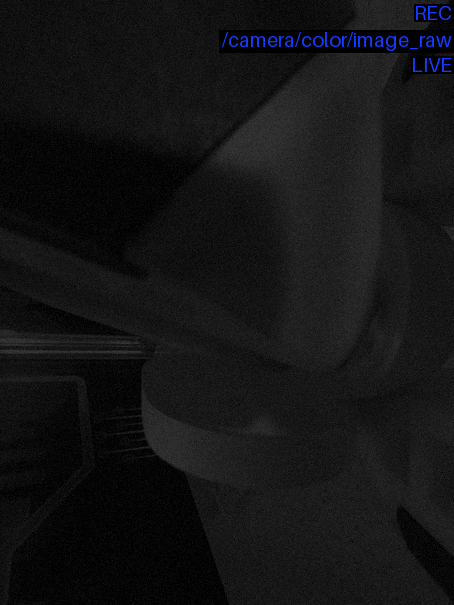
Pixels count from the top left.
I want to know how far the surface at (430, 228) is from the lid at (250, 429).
46 mm
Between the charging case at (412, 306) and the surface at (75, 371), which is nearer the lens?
the charging case at (412, 306)
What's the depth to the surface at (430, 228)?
63 mm
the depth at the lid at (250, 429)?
54 mm
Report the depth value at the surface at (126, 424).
667 mm
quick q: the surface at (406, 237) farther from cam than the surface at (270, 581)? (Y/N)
N
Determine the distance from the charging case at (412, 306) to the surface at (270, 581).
440 mm
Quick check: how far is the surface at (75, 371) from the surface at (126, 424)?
170 mm
